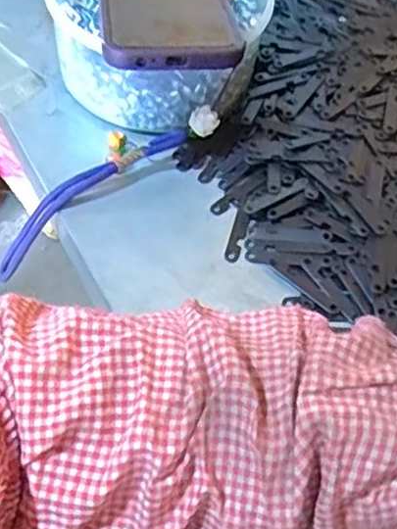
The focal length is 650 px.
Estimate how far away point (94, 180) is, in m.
0.41
